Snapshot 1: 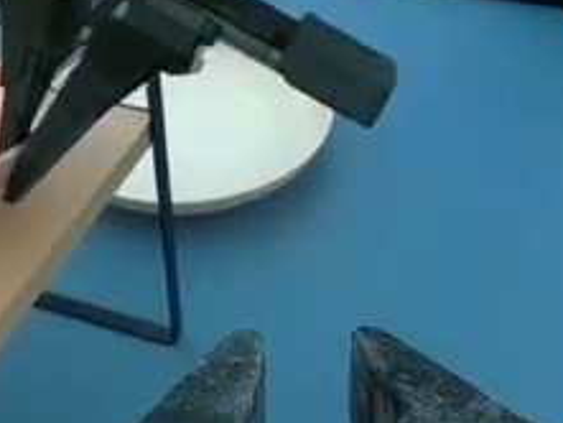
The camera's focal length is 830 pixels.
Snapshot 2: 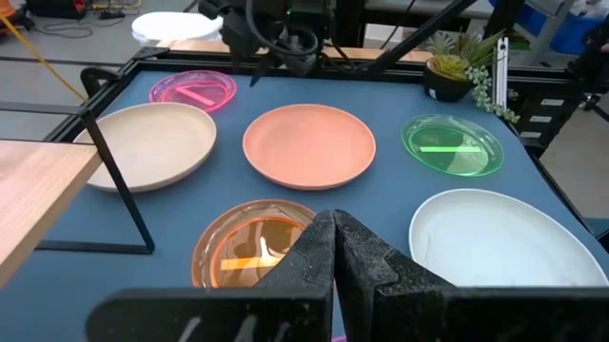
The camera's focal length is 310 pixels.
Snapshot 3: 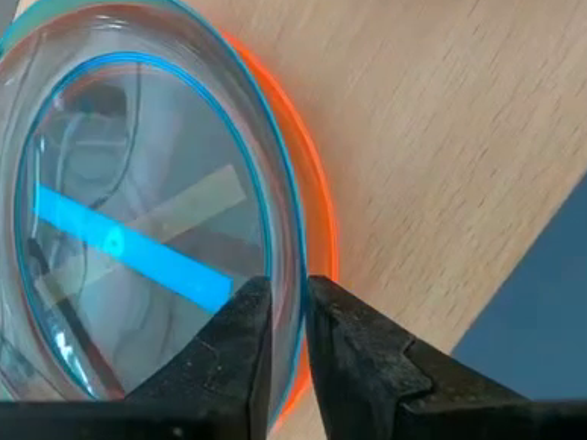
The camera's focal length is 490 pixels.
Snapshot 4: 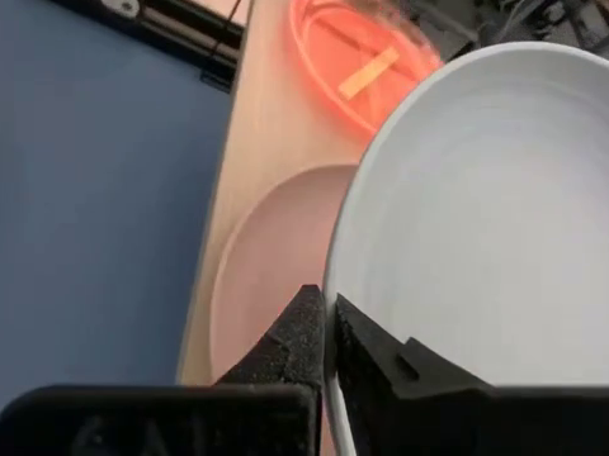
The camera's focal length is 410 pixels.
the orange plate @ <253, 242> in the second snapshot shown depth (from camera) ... 36 cm
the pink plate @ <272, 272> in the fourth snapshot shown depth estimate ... 20 cm
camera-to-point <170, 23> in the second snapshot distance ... 155 cm
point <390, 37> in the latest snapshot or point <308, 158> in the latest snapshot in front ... point <308, 158> in the latest snapshot
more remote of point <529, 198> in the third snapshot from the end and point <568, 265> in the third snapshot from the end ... point <529, 198> in the third snapshot from the end
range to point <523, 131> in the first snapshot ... 59 cm
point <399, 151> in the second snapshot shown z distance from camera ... 49 cm
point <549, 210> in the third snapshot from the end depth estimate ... 41 cm
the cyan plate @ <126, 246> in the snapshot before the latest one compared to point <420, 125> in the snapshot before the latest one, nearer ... point <420, 125> in the snapshot before the latest one
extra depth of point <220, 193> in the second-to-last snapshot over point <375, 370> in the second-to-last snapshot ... 9 cm
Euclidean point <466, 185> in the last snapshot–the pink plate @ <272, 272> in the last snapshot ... 9 cm
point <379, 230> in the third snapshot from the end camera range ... 37 cm
